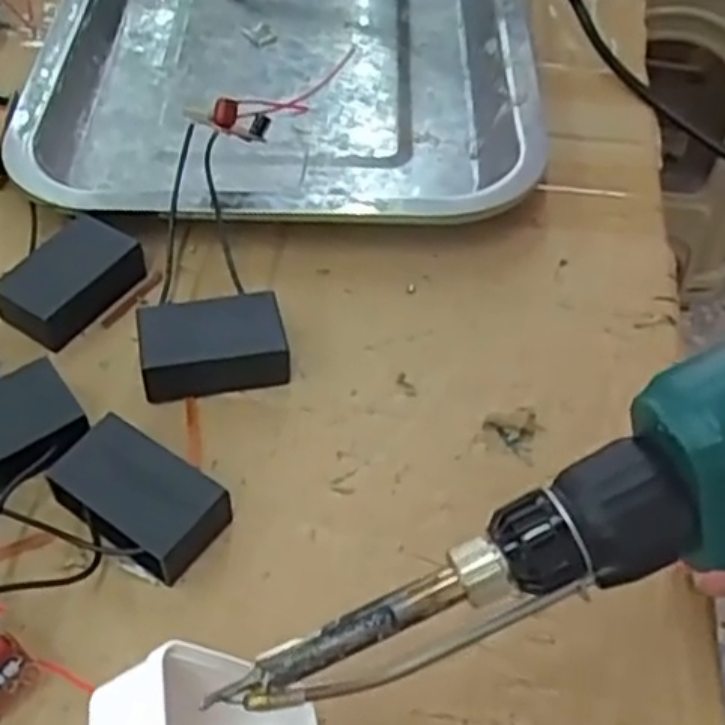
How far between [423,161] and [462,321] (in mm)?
89

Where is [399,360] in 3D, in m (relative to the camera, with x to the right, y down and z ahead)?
(0.012, -0.001, 0.313)

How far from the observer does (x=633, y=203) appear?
0.37 m

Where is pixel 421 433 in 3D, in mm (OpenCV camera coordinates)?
(18, 23, 294)

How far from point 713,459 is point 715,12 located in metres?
1.17

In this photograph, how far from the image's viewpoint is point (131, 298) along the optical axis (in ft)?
1.06

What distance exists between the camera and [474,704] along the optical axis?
23.9 centimetres

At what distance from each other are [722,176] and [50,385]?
136.0 centimetres

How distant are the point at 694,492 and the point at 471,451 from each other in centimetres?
11.3

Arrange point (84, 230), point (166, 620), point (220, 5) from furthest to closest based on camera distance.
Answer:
point (220, 5) > point (84, 230) > point (166, 620)

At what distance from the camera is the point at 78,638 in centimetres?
24.5

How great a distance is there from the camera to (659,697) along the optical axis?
24.4 cm

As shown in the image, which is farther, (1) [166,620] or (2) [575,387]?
(2) [575,387]

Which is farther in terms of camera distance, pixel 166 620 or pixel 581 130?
pixel 581 130

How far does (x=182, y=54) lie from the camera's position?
423 mm

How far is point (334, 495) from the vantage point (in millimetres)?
278

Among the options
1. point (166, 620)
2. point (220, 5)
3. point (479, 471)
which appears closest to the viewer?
point (166, 620)

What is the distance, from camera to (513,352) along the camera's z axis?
31.7 cm

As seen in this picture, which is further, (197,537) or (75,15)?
(75,15)

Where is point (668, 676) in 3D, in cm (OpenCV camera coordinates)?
(7.9, 8.2, 24.7)

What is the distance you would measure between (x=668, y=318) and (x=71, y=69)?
271mm

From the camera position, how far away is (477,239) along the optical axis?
0.35 metres

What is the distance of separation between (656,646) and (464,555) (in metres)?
0.09
